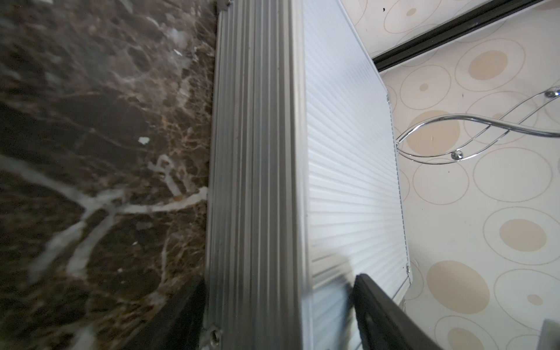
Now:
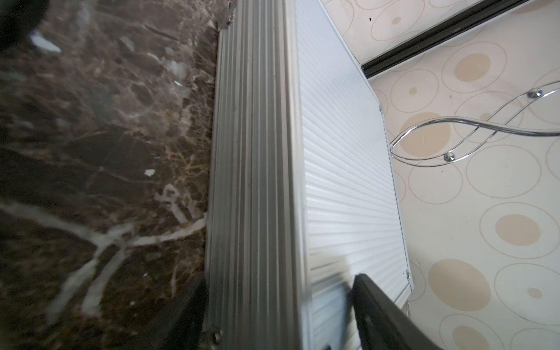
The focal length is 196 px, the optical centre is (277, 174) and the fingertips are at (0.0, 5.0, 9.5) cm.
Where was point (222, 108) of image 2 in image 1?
[222, 88]
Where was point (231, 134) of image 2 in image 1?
[231, 116]
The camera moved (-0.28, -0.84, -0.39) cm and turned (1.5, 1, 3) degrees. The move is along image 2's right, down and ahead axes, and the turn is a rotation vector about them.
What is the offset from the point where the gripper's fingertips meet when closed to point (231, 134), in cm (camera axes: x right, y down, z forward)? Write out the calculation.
Same point in image 1: (231, 116)
Lens distortion: small, but non-square pixels can throw off triangulation
Estimated depth ≈ 10.6 cm
Right of the camera = (x - centre x) × depth / focal length = (231 - 277) × 10.6 / 196 = -2.5 cm
Down from the camera = (y - centre y) × depth / focal length = (134 - 174) × 10.6 / 196 = -2.2 cm
Offset = (right, down, depth) - fingertips = (-2.5, -2.2, 10.6) - (0.0, 5.0, 9.5) = (-2.5, -7.2, 1.1) cm
Between the fingers? no
